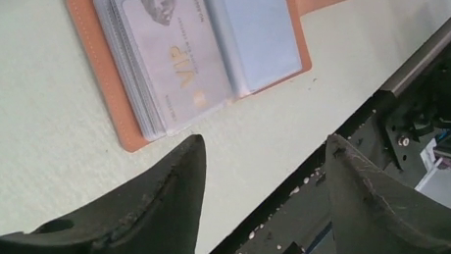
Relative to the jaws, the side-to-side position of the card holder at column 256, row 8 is 0.7 cm to the left.
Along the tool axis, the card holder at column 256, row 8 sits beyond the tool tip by 16.0 cm.
